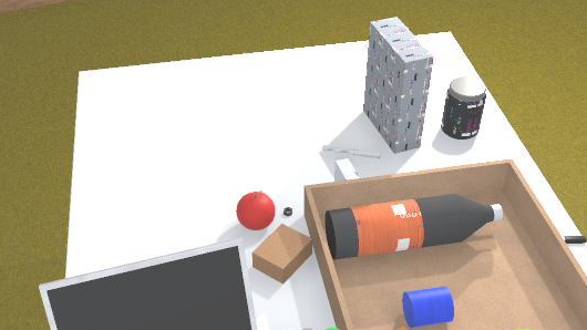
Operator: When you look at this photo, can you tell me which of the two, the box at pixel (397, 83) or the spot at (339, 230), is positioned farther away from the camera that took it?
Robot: the box at pixel (397, 83)
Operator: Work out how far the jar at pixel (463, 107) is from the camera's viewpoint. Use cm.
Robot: 152 cm
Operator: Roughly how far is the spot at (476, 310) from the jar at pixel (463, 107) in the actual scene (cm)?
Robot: 46 cm
